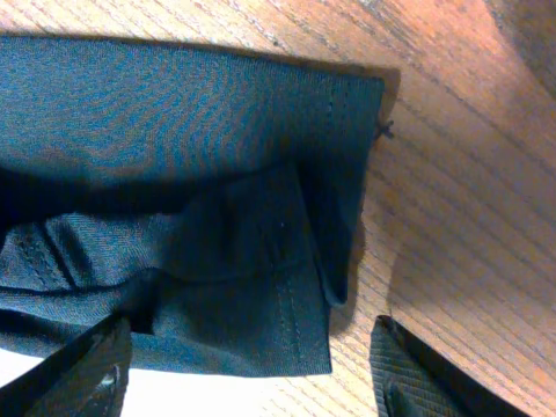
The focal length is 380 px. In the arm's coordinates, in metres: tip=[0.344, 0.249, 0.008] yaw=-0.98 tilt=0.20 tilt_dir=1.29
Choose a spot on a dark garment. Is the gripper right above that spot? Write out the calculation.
Dark garment: at (124, 177)
Where the gripper would land: (251, 340)
Error right in the image: about -0.037 m
Error up in the image: about 0.039 m
Image right, in the arm's axes = (cos(yaw), sin(yaw)) = (cos(-0.98), sin(-0.98)) = (0.557, -0.830)
Image up, in the arm's axes = (-sin(yaw), cos(yaw)) = (0.830, 0.557)
Move = error right * image right + error up * image up = -0.037 * (0.557, -0.830) + 0.039 * (0.830, 0.557) = (0.012, 0.052) m
Goal = tip + move = (0.344, 0.249) + (0.012, 0.052) = (0.356, 0.301) m
Distance to move = sqrt(0.012^2 + 0.052^2) = 0.053 m
Lined up (within 0.02 m)? 0.053 >= 0.02, so no
